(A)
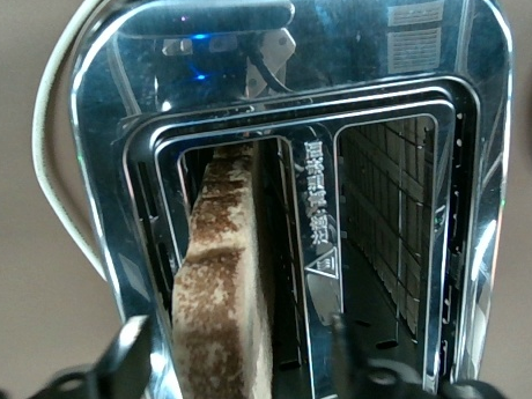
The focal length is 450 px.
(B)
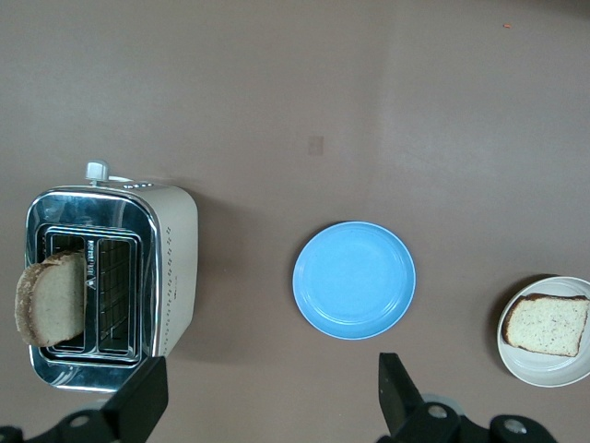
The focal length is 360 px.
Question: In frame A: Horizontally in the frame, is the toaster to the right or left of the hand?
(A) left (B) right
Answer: B

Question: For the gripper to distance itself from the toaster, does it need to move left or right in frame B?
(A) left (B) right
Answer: B

